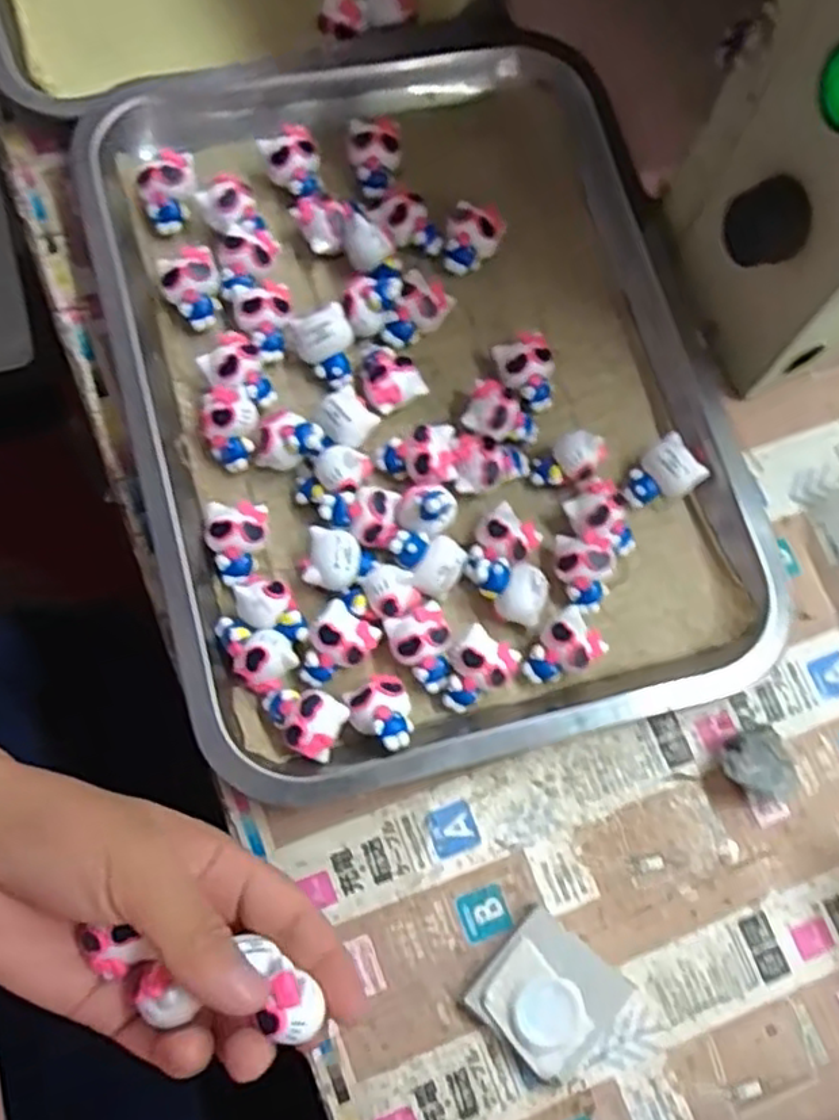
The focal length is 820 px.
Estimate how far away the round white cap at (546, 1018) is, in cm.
32.2
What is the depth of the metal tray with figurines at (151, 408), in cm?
39.2
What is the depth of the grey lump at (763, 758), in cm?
35.5
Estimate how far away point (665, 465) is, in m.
0.371
